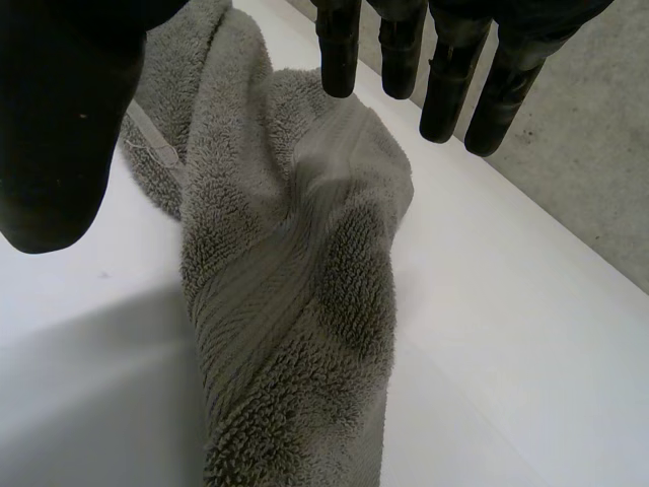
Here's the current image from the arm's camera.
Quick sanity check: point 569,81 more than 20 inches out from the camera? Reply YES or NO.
YES
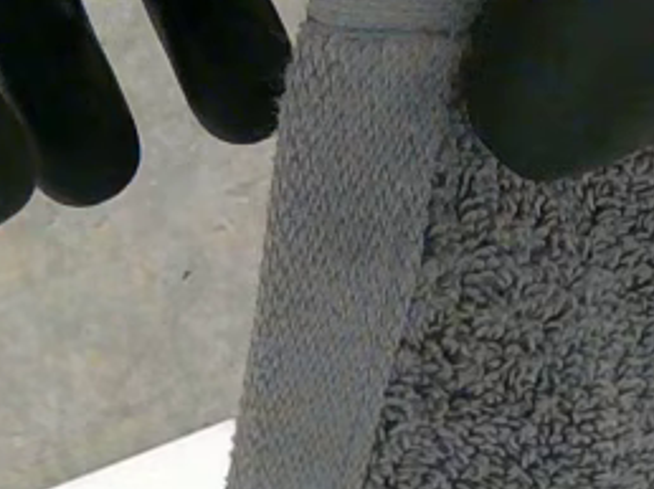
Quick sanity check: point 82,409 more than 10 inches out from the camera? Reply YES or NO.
YES
